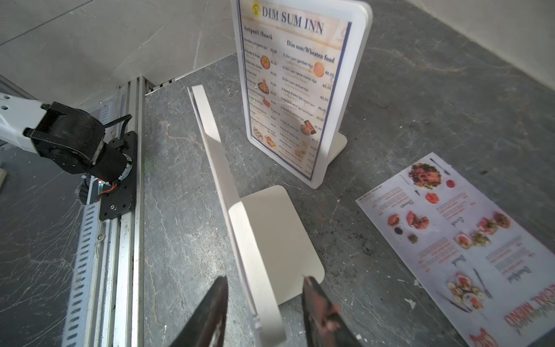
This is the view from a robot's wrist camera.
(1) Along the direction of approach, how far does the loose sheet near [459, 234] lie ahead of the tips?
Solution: Approx. 12.9 cm.
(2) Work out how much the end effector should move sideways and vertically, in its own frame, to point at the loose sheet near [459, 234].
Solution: The gripper should go 24.3 cm to the right and 8.6 cm down.
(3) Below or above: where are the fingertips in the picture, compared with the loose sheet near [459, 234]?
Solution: The fingertips appear below the loose sheet near [459, 234] in the picture.
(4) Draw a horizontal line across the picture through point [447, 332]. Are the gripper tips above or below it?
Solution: The gripper tips appear above point [447, 332] in the picture.
